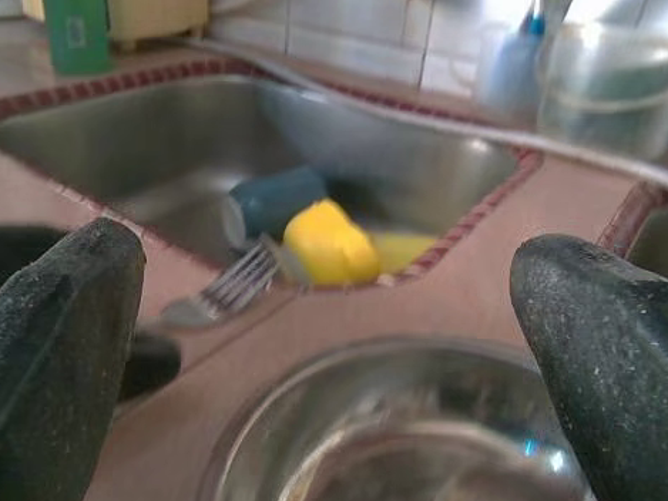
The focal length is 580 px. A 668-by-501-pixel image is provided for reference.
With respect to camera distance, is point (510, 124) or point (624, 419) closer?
point (624, 419)

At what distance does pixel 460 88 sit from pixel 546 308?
54.4cm

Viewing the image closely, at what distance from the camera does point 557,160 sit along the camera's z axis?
18.00 inches

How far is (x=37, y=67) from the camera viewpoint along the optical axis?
578mm

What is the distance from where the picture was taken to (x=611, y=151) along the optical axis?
43.6 centimetres

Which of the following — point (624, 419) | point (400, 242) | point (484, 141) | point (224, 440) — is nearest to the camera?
point (624, 419)

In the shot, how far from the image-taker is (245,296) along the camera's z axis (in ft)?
0.88

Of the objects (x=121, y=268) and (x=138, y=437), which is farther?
(x=138, y=437)

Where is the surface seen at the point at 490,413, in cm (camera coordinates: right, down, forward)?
(5.2, 5.4, 19.8)

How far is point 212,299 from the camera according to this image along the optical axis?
26.3 centimetres

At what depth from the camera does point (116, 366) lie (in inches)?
3.37

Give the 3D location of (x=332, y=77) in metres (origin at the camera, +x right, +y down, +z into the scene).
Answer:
(-0.002, -0.192, 0.628)

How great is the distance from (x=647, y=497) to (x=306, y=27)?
2.213ft

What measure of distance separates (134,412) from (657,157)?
408mm

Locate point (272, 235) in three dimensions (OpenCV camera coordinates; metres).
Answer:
(-0.060, -0.015, 0.560)

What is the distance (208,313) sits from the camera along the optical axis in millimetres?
255

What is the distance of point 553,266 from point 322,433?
0.389 feet

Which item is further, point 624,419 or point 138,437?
point 138,437

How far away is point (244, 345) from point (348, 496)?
81 millimetres

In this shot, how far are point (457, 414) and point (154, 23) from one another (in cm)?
60.9

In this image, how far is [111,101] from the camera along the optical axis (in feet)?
1.84

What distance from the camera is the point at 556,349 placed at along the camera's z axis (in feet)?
0.29

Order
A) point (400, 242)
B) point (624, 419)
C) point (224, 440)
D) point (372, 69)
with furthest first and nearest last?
point (372, 69)
point (400, 242)
point (224, 440)
point (624, 419)
